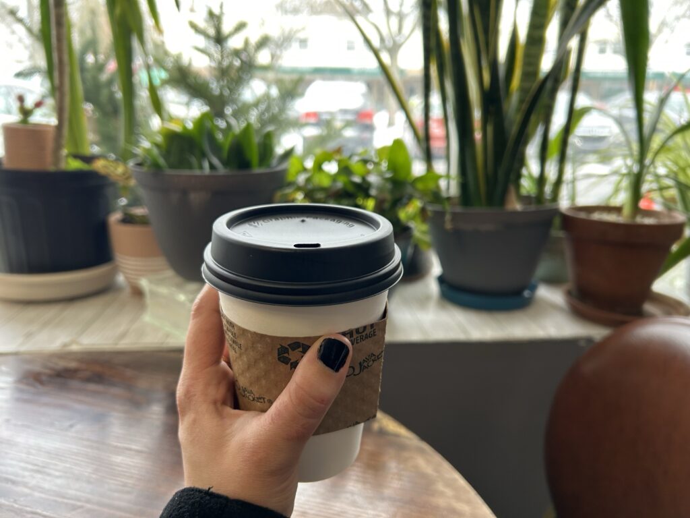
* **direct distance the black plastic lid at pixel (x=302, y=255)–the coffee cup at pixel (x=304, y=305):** 2.2 cm.
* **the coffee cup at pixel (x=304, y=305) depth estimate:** 28.6 cm.
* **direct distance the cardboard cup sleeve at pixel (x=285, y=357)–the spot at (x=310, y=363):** 1.7 cm.
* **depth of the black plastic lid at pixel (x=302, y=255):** 28.2 cm.
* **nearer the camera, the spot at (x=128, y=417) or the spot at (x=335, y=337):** The spot at (x=335, y=337).
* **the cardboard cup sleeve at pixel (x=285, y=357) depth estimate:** 30.2 cm.
